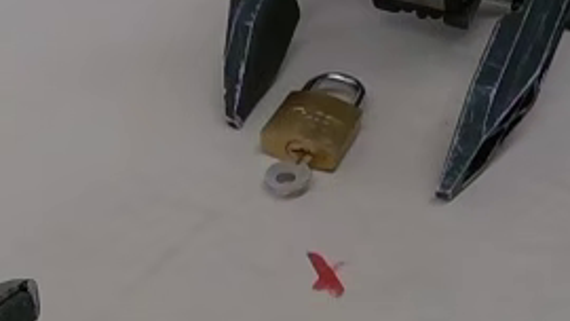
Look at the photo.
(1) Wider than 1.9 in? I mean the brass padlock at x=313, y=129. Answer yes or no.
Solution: No.
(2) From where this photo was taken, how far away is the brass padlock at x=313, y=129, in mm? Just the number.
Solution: 243
